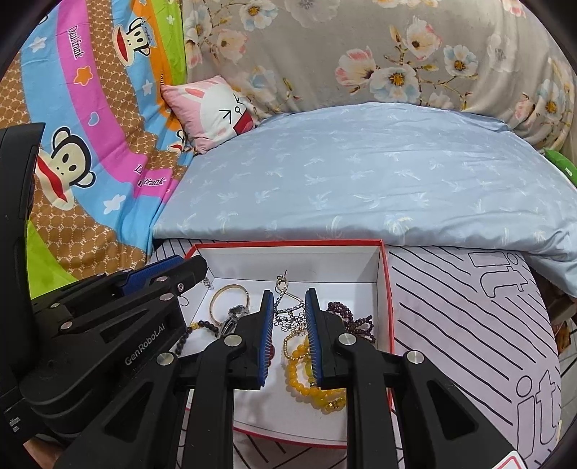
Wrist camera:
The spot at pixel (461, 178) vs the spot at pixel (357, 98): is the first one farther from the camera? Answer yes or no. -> No.
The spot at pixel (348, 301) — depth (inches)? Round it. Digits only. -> 9
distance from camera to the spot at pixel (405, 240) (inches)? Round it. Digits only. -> 10
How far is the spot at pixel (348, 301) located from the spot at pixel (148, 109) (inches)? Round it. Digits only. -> 33
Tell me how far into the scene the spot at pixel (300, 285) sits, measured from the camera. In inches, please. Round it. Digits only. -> 11
